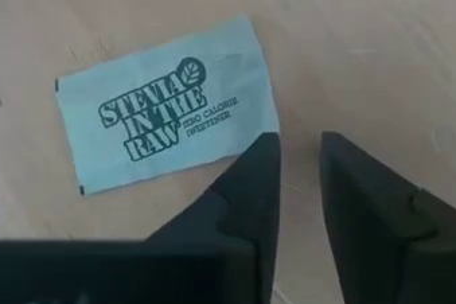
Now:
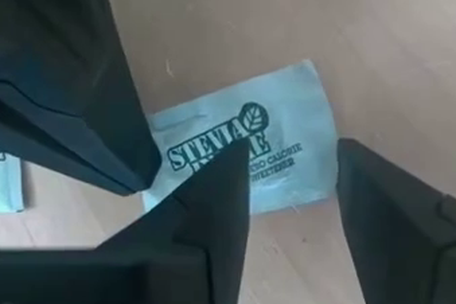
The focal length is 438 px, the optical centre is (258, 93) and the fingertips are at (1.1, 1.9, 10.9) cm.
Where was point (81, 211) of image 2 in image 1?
[0, 190]
